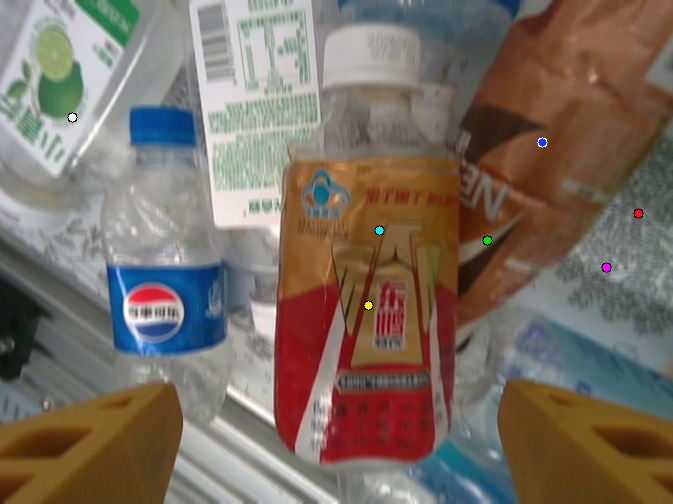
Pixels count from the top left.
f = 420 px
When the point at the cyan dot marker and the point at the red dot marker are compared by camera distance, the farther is the point at the red dot marker.
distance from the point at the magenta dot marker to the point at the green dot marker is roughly 8 cm
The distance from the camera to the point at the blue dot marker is 12 cm.
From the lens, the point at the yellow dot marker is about 11 cm away.
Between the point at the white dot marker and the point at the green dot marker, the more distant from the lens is the point at the white dot marker.
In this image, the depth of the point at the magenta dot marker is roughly 18 cm.
